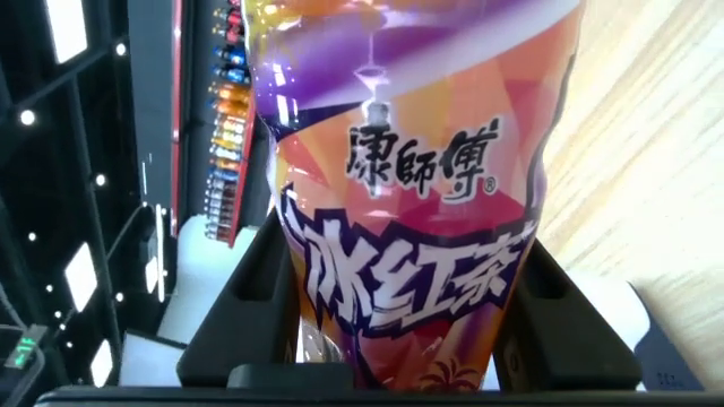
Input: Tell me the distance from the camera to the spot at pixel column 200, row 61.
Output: about 182.1 centimetres
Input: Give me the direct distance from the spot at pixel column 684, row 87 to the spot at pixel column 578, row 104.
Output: about 6.6 centimetres
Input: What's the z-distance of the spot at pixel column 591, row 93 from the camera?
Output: about 24.0 centimetres
